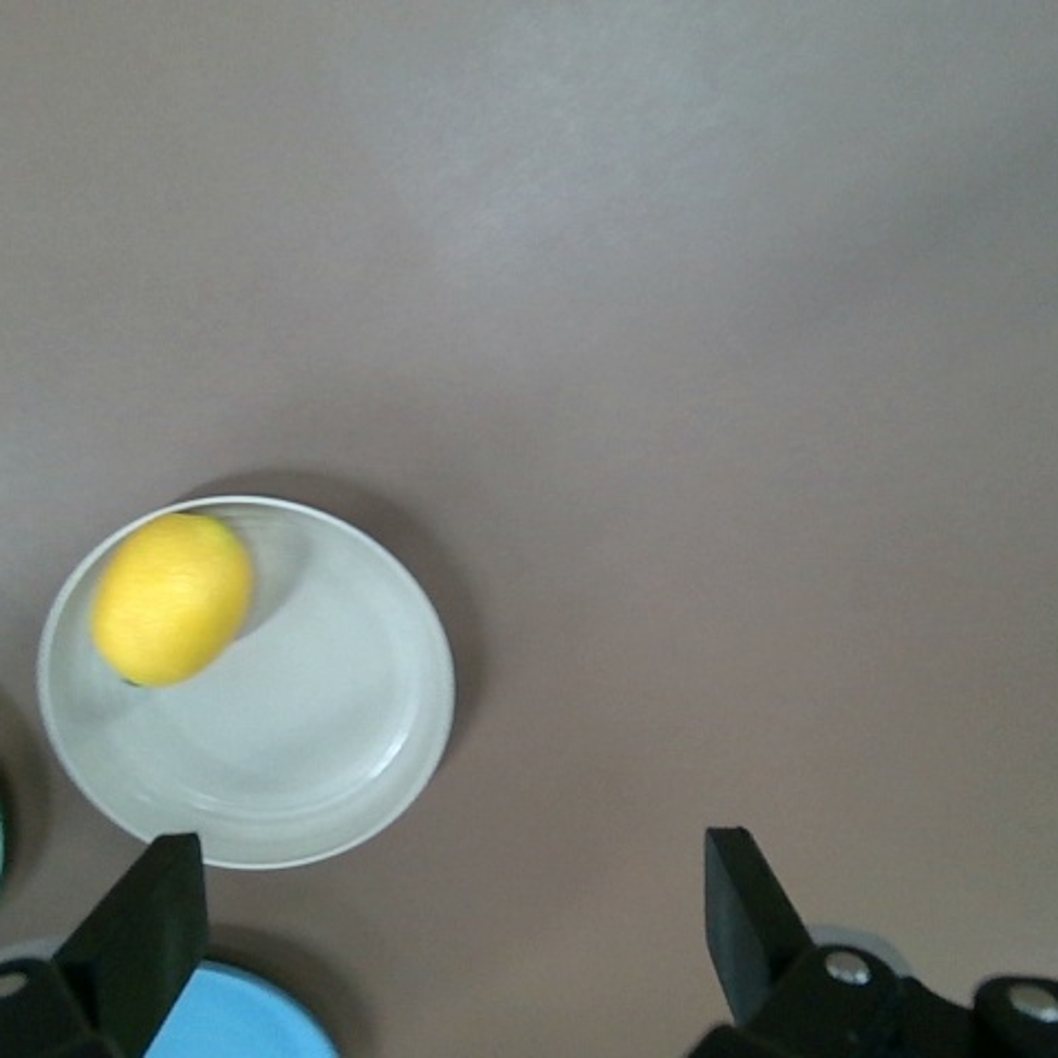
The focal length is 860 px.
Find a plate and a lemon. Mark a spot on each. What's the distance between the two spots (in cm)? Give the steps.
Plate: at (283, 754), depth ≈ 44.7 cm
Lemon: at (170, 600), depth ≈ 36.8 cm
Offset across the image ≈ 9.2 cm
Depth offset = 44.7 − 36.8 = 7.9 cm
Total distance = √(offset across the image² + depth offset²) = √(9.2² + 7.9²) = 12.1 cm
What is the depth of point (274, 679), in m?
0.44
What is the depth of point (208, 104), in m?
0.37
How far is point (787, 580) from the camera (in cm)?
45.4
